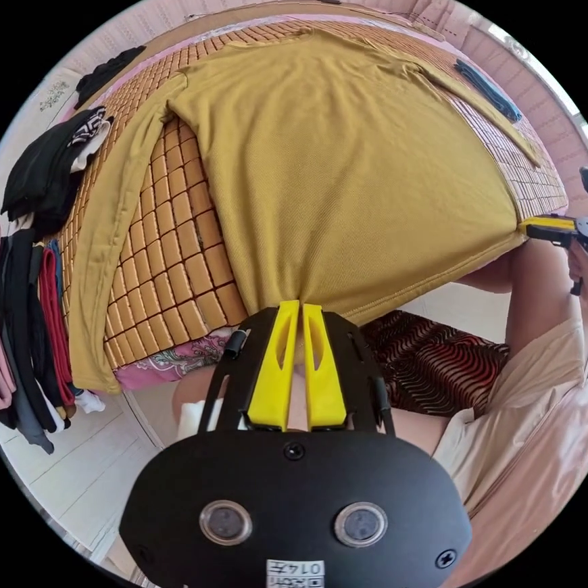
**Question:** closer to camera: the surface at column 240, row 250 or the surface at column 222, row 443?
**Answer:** surface at column 222, row 443

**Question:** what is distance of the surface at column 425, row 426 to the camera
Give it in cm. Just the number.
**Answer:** 14.8

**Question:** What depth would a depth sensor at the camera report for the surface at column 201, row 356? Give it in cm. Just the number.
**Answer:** 19.8

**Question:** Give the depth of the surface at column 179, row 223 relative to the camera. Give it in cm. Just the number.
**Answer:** 17.3

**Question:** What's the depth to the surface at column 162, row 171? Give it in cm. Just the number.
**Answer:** 17.3

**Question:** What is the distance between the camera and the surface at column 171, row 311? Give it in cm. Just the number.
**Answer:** 17.5

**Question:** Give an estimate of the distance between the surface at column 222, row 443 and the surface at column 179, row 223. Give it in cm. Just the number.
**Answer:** 20.1

